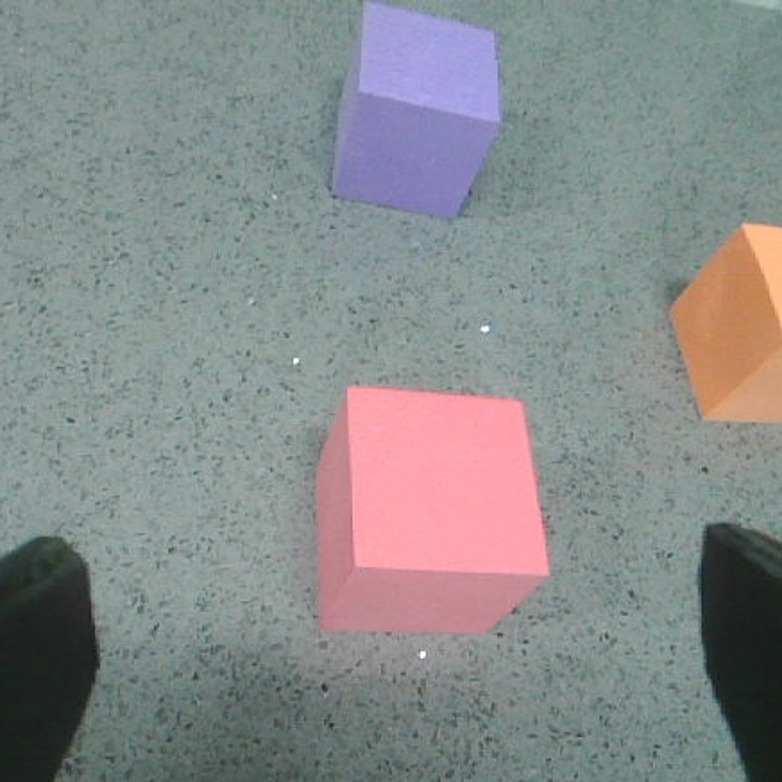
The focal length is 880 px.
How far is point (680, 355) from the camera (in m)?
0.407
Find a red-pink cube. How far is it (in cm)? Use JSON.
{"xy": [430, 519], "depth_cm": 26.1}
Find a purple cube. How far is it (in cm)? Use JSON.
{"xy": [417, 124], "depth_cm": 36.9}
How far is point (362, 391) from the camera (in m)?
0.279
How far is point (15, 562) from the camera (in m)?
0.088
